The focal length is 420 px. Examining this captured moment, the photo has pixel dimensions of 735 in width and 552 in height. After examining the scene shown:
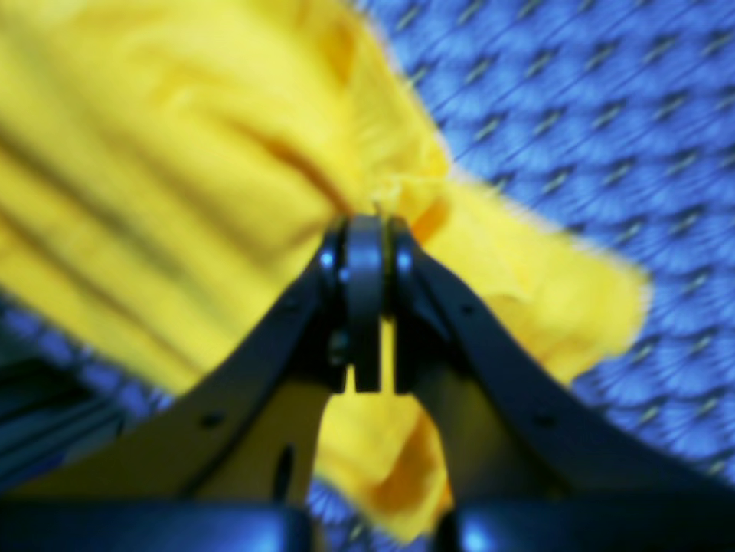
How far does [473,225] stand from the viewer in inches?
6.63

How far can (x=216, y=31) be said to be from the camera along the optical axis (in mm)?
162

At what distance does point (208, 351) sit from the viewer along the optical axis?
0.565 feet

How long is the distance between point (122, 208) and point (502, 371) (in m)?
0.16

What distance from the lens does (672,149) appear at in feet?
0.63

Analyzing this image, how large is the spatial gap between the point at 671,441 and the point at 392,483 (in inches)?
5.14

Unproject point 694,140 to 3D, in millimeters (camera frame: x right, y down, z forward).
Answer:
(155, -64, 192)

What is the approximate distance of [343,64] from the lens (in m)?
0.17

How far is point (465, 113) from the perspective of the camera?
187mm

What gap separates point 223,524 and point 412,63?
0.19m

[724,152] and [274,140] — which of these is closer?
[274,140]

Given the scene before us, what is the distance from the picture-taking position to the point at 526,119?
0.19 meters

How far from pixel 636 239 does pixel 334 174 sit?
0.464 ft

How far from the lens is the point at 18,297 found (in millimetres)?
174

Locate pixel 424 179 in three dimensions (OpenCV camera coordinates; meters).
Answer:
(0.023, -0.038, 0.166)
